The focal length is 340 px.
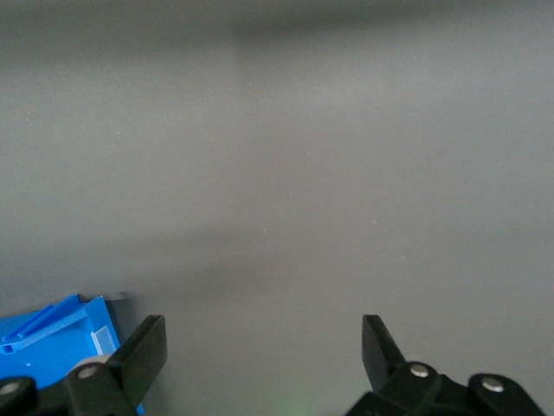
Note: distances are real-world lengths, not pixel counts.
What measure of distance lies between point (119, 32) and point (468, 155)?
0.598 meters

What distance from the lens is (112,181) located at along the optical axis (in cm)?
57.4

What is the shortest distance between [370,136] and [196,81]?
0.296 m

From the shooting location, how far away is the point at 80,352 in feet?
1.925

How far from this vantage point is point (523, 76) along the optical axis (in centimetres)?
52.8

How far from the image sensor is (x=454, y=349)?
2.079ft

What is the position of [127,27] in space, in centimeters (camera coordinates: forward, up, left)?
(51.9, 28.4, 23.7)

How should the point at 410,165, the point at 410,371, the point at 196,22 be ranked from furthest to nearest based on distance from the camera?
the point at 410,165 → the point at 196,22 → the point at 410,371

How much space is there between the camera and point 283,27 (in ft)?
1.693

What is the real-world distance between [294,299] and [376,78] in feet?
1.329

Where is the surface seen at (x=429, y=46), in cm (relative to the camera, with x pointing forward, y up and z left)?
(52.0, 25.5, -23.6)

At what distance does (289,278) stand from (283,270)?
0.019m

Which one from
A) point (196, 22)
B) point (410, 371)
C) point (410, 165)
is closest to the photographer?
point (410, 371)

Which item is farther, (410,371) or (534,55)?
(534,55)

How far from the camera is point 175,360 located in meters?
0.649

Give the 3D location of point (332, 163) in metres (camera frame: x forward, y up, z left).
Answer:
(0.565, 0.077, -0.090)

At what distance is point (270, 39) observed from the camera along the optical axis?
0.520m

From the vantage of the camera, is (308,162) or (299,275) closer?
(308,162)

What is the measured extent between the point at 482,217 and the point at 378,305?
9.39 inches

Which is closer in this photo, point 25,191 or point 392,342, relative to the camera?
point 392,342

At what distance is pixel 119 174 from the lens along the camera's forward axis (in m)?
0.571

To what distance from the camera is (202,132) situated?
1.816 feet

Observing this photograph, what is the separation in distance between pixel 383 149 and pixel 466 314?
348 millimetres
